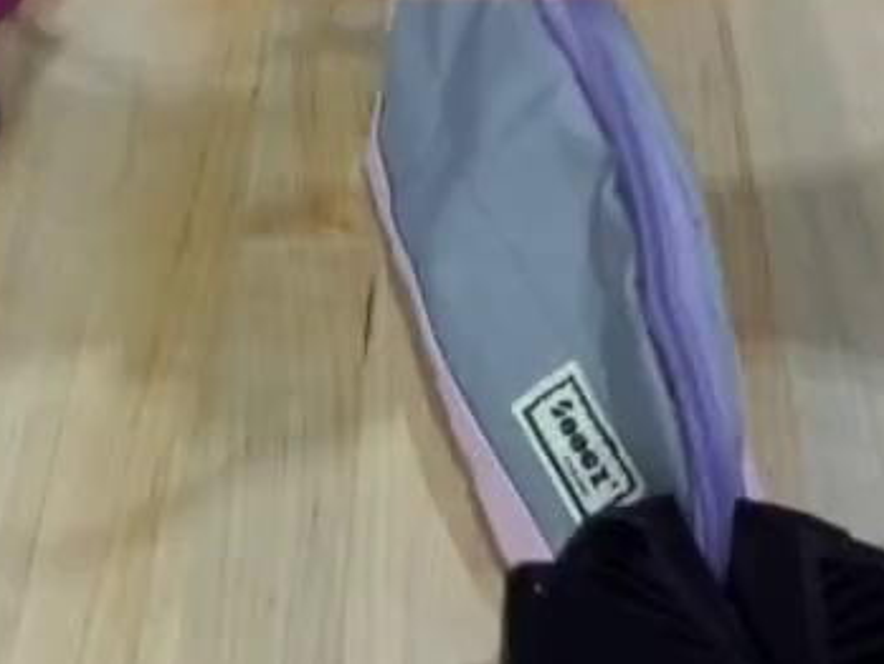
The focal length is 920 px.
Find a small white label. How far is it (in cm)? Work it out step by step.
Location: (583, 457)
Edge pixels: (545, 462), (609, 426)
Apparent size = √((609 − 545)² + (462 − 426)²) = 73 px
Real size ≈ 1.7 cm
Distance from the camera = focal length × real size ÷ apparent size = 920 × 1.7 ÷ 73 = 21.4 cm
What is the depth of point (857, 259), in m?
0.32
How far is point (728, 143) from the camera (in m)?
0.34
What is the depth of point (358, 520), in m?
0.27
